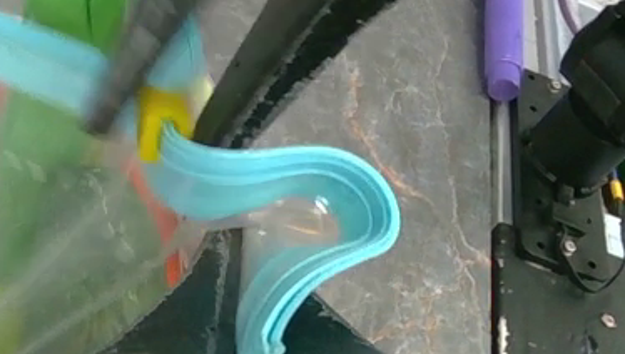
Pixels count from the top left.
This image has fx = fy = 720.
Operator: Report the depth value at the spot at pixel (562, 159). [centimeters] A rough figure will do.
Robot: About 55cm.
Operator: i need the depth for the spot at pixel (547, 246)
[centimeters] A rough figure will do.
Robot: It's roughly 52cm from the lens.
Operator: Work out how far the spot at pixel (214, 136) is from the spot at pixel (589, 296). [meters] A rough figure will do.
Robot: Around 0.46m.
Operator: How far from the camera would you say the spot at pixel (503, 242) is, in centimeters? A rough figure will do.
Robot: It's roughly 52cm from the lens.
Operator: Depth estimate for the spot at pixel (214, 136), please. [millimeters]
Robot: 114mm or so.
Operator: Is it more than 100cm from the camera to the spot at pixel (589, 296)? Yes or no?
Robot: no
